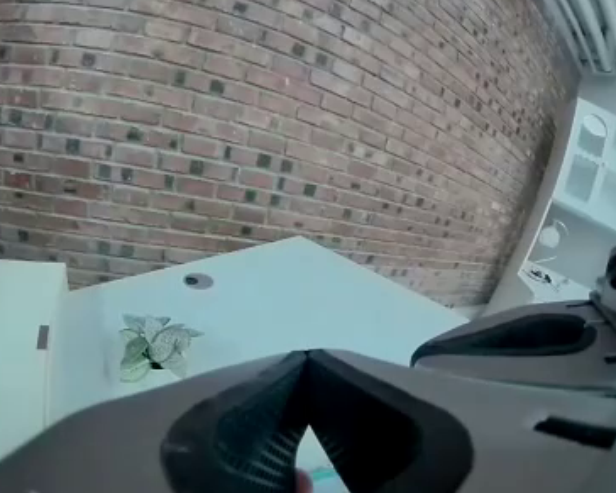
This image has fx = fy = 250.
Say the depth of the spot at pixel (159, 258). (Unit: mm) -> 774
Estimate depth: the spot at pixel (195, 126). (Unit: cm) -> 64.6
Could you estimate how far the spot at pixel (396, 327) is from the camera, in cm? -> 53.4
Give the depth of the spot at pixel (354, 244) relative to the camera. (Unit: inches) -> 41.8
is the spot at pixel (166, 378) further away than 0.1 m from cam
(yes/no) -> Yes
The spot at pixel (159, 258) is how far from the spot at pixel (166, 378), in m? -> 0.629
